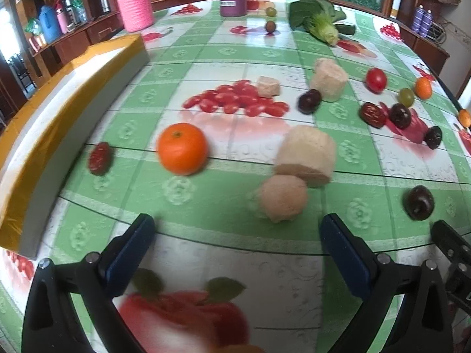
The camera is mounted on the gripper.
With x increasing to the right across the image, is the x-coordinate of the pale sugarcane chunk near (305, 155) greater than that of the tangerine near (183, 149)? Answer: Yes
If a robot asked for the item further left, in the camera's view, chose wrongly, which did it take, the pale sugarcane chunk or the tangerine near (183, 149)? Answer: The pale sugarcane chunk
